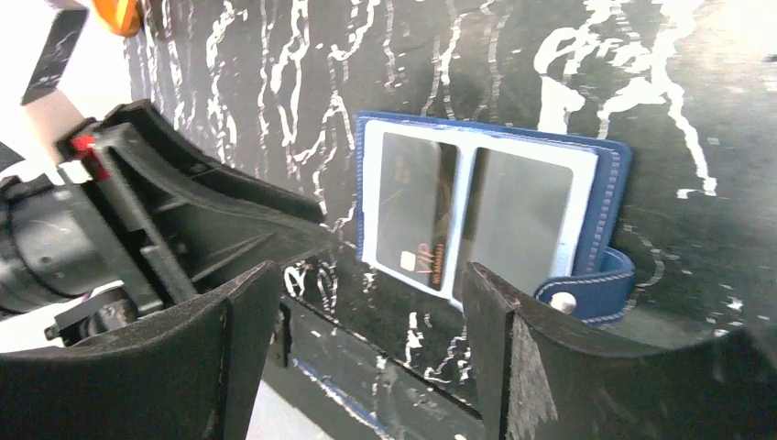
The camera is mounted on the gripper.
Q: If the photo were rotated 360 degrees, which side would the card holder at [589, 293] end up on, right or left?
A: Right.
Q: If the image centre were the origin and the x-axis pointed left, would the card holder at [589, 293]'s x value be negative or positive?
A: Negative.
